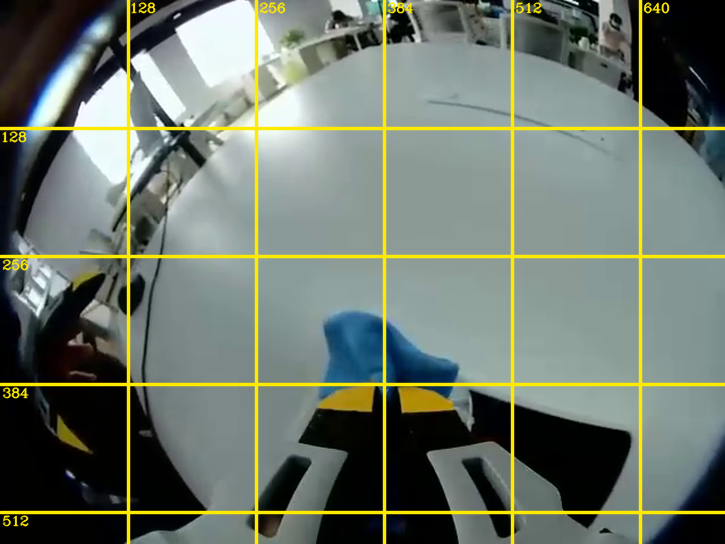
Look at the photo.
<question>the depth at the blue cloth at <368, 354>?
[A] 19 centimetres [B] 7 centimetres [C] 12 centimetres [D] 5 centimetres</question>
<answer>[C] 12 centimetres</answer>
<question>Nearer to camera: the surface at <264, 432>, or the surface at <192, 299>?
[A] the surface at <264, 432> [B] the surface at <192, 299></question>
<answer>[A] the surface at <264, 432></answer>
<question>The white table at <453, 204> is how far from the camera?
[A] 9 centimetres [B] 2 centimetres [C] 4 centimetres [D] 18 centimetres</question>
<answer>[D] 18 centimetres</answer>
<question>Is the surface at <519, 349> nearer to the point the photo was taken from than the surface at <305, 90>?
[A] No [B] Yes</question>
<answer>[B] Yes</answer>
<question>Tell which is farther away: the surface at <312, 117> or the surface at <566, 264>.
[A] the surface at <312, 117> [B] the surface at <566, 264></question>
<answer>[A] the surface at <312, 117></answer>
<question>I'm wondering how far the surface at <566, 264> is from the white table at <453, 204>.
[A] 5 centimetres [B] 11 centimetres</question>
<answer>[B] 11 centimetres</answer>
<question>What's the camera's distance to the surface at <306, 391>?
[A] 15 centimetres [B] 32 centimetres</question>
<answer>[A] 15 centimetres</answer>
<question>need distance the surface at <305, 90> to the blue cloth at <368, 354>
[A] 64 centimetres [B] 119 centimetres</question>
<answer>[A] 64 centimetres</answer>
